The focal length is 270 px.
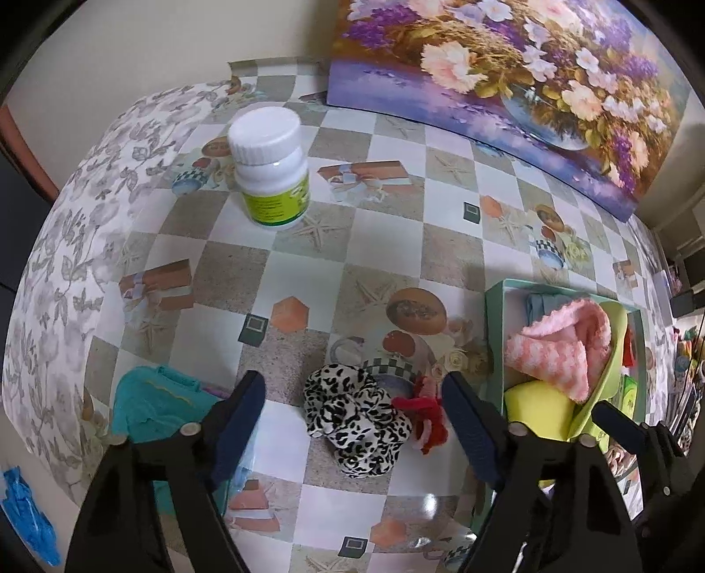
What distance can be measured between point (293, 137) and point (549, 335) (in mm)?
251

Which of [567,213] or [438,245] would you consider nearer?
[438,245]

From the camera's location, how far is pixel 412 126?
0.977 feet

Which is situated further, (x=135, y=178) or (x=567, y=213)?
(x=567, y=213)

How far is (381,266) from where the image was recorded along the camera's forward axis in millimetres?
231

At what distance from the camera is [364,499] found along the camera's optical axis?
0.562 ft

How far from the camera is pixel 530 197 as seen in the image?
0.279 metres

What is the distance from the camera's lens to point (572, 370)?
6.23 inches

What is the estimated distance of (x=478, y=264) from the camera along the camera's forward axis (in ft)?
0.788

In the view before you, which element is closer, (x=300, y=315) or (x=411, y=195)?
(x=300, y=315)

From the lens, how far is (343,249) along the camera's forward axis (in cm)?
23.3

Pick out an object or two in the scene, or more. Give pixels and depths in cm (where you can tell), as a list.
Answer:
- flower painting [507, 75]
- green label [276, 206]: 19.5 cm
- leopard-print scrunchie [355, 417]: 15.6 cm
- teal soft pouch [154, 403]: 10.2 cm

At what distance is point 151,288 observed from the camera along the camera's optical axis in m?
0.207

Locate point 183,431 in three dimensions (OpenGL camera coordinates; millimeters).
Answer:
(-54, -41, -68)

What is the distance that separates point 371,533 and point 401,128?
0.437 m

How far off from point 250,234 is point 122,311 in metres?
0.156

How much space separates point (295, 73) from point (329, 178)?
0.759 ft

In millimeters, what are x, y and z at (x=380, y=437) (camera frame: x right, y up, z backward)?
(19, -88, -161)
